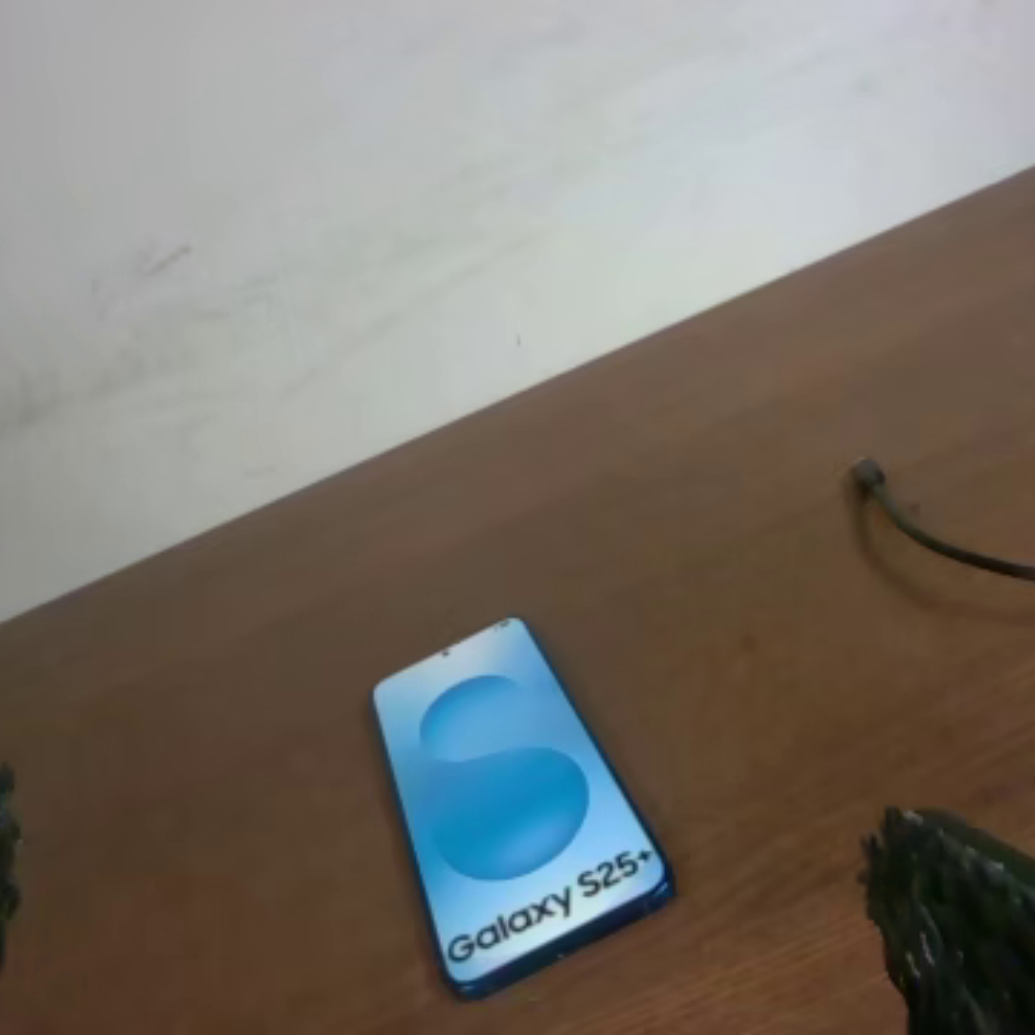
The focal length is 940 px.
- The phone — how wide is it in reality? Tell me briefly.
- The span of the phone from edge to edge is 73 millimeters.
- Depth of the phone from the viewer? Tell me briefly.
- The distance between the lens and the phone is 302 millimeters.
